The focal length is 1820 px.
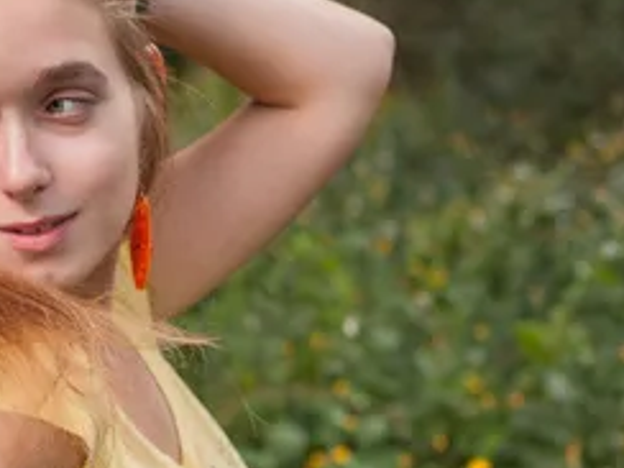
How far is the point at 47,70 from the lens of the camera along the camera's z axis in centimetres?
123

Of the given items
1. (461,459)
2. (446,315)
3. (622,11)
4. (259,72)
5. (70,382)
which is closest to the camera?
(70,382)

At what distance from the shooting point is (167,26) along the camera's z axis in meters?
1.71

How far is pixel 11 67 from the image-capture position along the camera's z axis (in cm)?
121

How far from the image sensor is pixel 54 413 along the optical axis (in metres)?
1.16

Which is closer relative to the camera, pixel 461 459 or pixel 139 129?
pixel 139 129

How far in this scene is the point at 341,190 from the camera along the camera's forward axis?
611 cm

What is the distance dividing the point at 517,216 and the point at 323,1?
12.3 ft

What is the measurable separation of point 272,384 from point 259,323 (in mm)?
370

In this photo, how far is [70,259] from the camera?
126 cm

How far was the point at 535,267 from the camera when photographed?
5013 millimetres

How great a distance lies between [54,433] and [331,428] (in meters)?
2.77

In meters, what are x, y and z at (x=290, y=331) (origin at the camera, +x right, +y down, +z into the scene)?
(-0.05, 0.24, 4.45)

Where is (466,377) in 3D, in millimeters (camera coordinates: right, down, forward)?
(335, 311, 3981)

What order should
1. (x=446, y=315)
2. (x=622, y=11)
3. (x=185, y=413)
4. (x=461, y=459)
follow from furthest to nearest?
(x=622, y=11) → (x=446, y=315) → (x=461, y=459) → (x=185, y=413)

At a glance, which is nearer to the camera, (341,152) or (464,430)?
(341,152)

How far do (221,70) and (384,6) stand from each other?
6.12 meters

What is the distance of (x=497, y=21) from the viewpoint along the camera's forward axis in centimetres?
697

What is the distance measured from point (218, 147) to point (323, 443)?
2245 millimetres

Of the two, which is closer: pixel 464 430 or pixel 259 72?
pixel 259 72

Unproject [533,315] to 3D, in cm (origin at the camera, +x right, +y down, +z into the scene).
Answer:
(56, 21, 468)

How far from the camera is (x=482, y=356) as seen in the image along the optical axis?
13.2 feet

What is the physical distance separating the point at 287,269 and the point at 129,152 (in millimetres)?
3775
